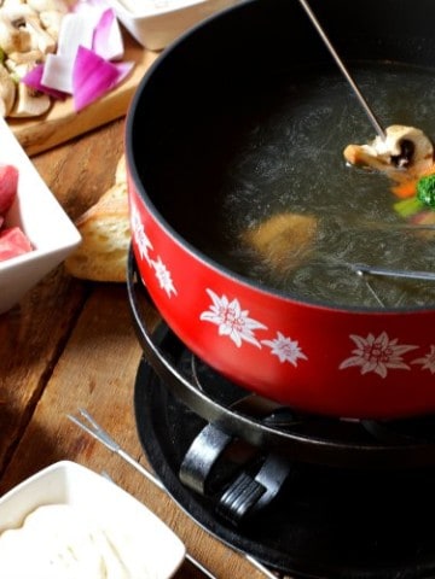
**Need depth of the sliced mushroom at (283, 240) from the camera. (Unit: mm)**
750

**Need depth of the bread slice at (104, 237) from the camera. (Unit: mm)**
934

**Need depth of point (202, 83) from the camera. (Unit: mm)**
830

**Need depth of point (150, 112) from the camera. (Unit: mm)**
782

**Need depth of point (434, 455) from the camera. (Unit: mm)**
735

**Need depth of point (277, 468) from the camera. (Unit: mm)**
801

